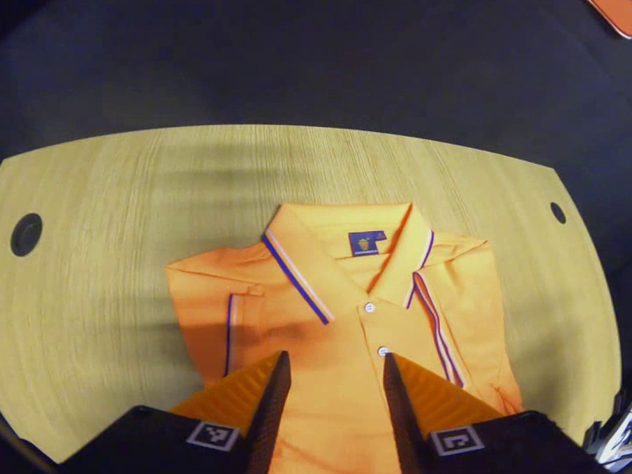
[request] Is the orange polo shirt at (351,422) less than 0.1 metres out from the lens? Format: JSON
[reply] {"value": false}
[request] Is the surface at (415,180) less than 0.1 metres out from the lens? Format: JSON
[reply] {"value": false}
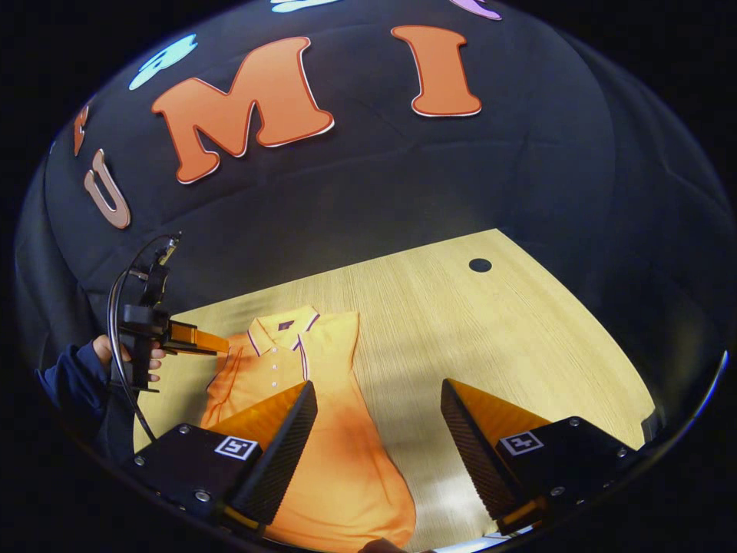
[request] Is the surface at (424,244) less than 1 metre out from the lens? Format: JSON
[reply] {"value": true}
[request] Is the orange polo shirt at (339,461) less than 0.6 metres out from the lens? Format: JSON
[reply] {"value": true}
